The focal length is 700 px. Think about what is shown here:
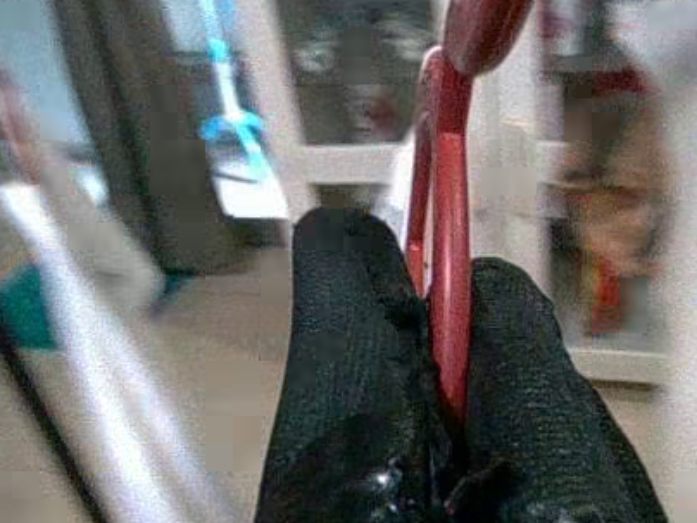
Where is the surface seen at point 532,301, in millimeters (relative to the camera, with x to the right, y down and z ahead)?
(20, 4, 77)

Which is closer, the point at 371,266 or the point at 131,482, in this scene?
the point at 371,266

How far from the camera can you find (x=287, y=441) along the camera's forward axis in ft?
0.208

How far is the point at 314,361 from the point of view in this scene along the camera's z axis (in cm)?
6.8

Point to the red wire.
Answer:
[451, 240]

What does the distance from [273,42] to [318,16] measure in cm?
7.2

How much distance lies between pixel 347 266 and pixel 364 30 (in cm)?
93.7

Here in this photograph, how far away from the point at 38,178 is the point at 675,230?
0.384 metres

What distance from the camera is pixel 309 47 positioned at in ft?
3.270

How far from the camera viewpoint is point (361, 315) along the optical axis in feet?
0.236

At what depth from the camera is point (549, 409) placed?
64 mm

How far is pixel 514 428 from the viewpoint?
62mm

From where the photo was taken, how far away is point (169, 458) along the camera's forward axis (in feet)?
1.196

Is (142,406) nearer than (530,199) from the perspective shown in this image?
Yes

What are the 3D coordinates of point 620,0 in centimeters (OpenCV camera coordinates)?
(34.2, -32.8, 84.4)

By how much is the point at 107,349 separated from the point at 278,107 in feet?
2.409

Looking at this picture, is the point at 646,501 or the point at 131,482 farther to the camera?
the point at 131,482

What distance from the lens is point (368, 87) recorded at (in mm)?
1014
